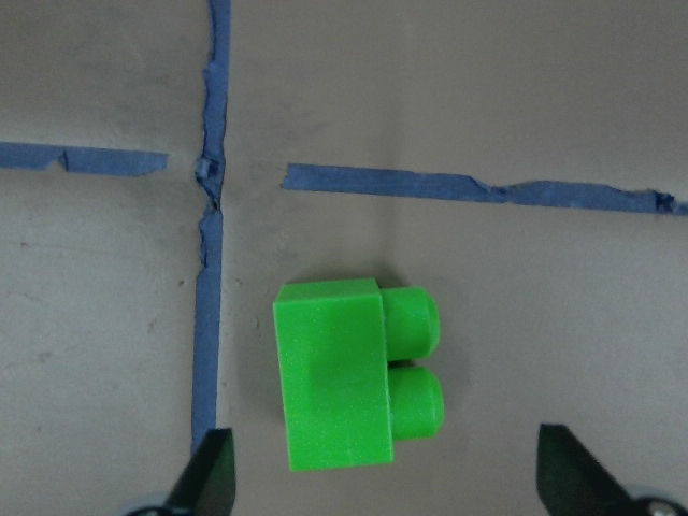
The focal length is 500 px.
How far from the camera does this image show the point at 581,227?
0.20m

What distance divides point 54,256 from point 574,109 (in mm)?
212

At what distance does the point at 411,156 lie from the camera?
0.633 feet

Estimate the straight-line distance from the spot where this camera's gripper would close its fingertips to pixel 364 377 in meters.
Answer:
0.02

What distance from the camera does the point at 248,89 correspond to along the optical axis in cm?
18.9

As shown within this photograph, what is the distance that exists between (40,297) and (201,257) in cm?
6.9

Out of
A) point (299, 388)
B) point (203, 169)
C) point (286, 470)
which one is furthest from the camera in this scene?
point (286, 470)

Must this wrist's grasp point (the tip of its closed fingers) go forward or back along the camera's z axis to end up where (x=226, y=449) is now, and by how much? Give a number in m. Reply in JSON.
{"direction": "back", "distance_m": 0.023}

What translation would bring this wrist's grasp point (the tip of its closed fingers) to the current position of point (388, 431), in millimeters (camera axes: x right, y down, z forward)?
(3, 2, 12)

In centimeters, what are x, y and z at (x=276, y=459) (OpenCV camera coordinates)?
(-3.0, 8.6, 21.3)

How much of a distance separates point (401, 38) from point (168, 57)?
8.8 cm

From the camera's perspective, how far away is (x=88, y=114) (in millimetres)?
191

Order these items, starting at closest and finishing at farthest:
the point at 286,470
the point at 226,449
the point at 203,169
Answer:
the point at 226,449
the point at 203,169
the point at 286,470

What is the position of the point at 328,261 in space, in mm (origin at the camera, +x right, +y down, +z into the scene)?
(-7, 1, 199)

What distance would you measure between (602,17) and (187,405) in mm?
223

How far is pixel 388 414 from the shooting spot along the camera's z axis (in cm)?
17.2

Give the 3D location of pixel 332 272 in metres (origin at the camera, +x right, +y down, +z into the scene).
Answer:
(-0.005, 0.006, 0.200)

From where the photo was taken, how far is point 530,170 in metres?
0.19

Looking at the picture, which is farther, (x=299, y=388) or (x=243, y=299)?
(x=243, y=299)

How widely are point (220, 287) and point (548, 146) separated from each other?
5.51 inches

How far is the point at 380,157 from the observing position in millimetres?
193

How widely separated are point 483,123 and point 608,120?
0.158 feet

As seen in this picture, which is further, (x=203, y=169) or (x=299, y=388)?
(x=203, y=169)

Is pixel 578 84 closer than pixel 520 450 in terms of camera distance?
Yes

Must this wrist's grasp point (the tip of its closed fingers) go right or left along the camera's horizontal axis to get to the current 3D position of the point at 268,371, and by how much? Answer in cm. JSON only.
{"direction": "left", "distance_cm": 4.4}

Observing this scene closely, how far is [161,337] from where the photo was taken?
205mm

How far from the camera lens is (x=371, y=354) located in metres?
0.17
